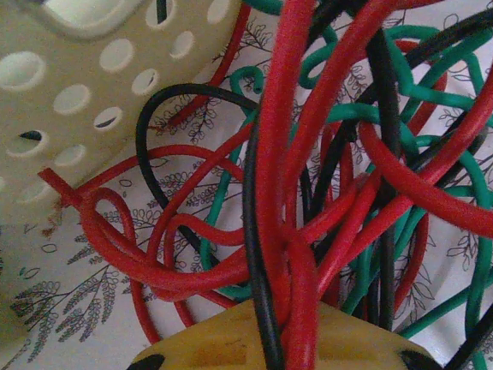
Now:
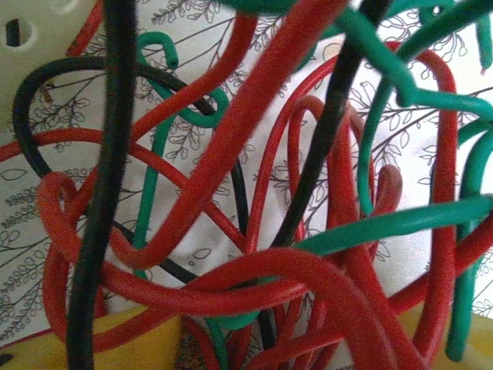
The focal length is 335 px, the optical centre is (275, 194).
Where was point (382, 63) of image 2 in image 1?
moved
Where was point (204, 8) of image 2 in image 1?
hidden
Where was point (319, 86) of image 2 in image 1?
hidden
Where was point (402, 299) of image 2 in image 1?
on the gripper
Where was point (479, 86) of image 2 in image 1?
out of view
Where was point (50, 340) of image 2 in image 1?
on the gripper
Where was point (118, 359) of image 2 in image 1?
on the gripper
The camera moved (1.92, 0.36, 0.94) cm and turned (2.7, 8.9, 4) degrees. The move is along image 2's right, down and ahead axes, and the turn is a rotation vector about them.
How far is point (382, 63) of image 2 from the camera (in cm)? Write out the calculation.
Same point in image 1: it moved, so can't triangulate
Depth by eye ≈ 4.9 cm
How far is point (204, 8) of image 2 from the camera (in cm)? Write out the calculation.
Same point in image 1: hidden, so can't triangulate
Depth by eye ≈ 11.1 cm
